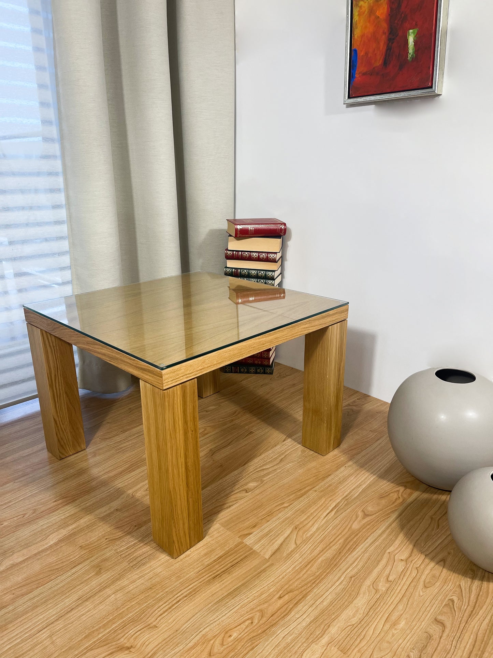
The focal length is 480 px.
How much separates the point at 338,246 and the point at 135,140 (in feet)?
2.77

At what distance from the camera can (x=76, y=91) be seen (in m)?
1.55

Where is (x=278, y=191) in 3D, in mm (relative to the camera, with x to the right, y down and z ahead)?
(128, -552, 1938)

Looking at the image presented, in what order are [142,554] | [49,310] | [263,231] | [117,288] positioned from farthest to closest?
[263,231], [117,288], [49,310], [142,554]

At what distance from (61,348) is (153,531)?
1.91ft

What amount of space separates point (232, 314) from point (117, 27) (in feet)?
3.93

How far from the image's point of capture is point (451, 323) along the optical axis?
1.55 meters

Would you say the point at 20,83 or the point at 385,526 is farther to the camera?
the point at 20,83

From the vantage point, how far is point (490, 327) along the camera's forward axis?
147 cm

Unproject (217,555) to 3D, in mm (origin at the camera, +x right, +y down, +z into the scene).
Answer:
(-66, 513, 1097)

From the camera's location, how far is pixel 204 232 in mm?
2008

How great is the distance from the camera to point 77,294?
5.28ft

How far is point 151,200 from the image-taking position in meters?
1.82

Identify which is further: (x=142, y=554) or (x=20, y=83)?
(x=20, y=83)

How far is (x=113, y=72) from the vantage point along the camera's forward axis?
68.7 inches

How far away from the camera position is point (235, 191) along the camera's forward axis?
213 cm

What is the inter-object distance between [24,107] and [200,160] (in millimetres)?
645

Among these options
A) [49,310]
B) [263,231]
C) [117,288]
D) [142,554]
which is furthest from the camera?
[263,231]

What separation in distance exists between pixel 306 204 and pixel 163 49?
741 millimetres

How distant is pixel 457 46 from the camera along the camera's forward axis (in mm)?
1358

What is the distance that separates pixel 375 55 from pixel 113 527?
5.04 ft

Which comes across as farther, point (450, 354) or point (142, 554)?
point (450, 354)

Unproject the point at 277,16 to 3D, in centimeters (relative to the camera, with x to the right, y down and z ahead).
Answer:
(11, -114, 177)
